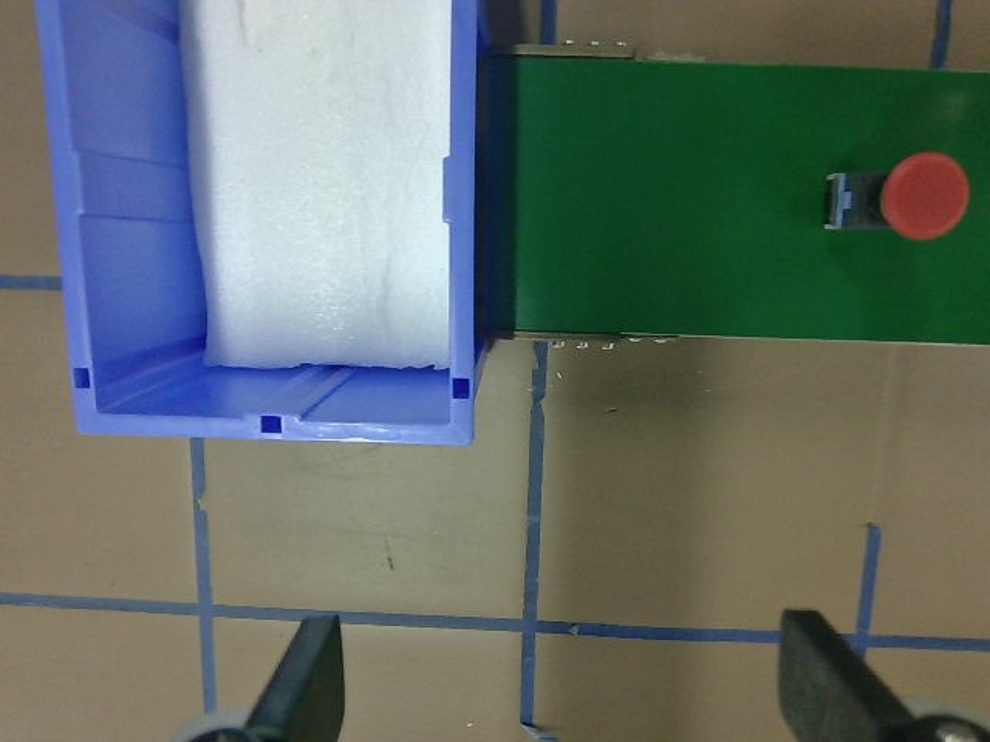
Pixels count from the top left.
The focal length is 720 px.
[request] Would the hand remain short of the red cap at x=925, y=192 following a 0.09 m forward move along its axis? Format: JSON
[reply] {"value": true}
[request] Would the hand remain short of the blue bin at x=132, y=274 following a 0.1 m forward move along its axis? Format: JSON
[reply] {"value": true}
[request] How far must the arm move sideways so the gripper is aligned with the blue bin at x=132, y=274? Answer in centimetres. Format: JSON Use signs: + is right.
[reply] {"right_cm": -21.3}
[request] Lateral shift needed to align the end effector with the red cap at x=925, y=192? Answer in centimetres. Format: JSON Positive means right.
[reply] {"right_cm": 18.6}
